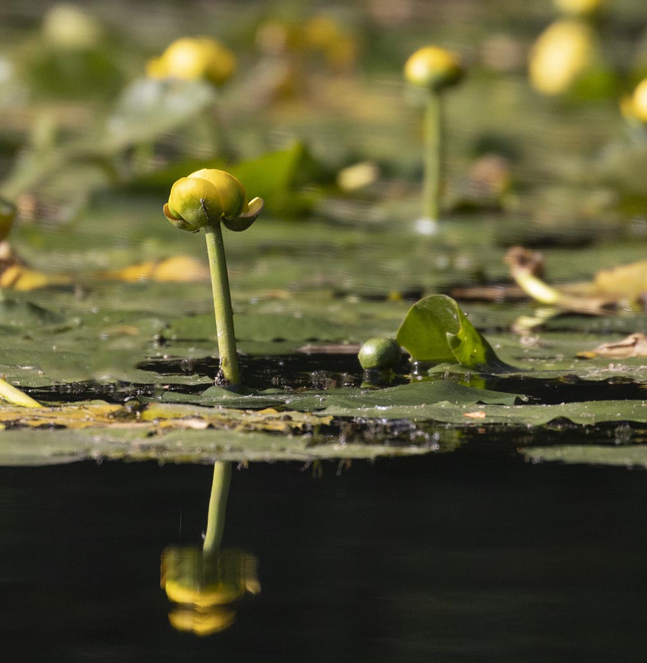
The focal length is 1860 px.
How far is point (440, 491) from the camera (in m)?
0.674
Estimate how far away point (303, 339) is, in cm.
90.4
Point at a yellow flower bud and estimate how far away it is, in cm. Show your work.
Position in the image: (210, 201)
Edge pixels: (169, 199), (262, 204)
Size in the image = √((262 − 169)² + (204 − 199)²) = 93 px
Actual size ≈ 3.7 cm
Depth = focal length × actual size ÷ size in the image = 1860 × 3.7 ÷ 93 = 74.0 cm
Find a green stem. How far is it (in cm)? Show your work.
Position in the image: (222, 303)
Edge pixels: (213, 224), (231, 383)
Size in the image = √((231 − 213)² + (383 − 224)²) = 160 px
Actual size ≈ 6.6 cm
Depth = focal length × actual size ÷ size in the image = 1860 × 6.6 ÷ 160 = 76.7 cm
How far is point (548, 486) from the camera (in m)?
0.679
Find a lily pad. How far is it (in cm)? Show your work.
Position in the image: (445, 336)
Edge pixels: (406, 316), (508, 368)
Size in the image = √((508 − 406)² + (368 − 316)²) = 114 px
Actual size ≈ 5.1 cm
Depth = focal length × actual size ÷ size in the image = 1860 × 5.1 ÷ 114 = 83.2 cm
